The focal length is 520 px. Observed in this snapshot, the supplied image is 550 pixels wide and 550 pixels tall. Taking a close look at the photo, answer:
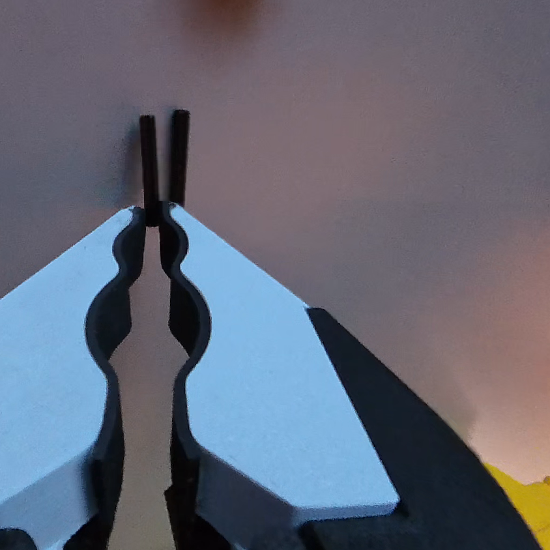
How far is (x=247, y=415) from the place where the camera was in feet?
0.253

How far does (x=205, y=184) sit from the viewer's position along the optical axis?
0.165 m

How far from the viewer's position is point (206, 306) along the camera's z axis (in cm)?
9.6

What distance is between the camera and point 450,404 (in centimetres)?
32.5

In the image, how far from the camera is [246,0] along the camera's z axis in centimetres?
14.8
